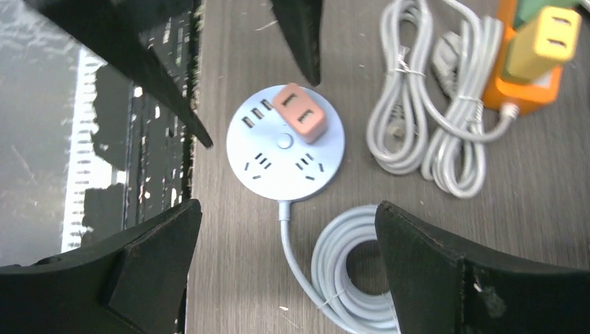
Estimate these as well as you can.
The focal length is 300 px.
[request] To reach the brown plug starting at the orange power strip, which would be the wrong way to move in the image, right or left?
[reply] right
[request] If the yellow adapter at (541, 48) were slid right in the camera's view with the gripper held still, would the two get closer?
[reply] no
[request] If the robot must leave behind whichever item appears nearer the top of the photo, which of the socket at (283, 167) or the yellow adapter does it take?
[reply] the socket
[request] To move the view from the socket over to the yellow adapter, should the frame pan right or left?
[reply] right
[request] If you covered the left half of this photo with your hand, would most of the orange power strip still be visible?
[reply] yes
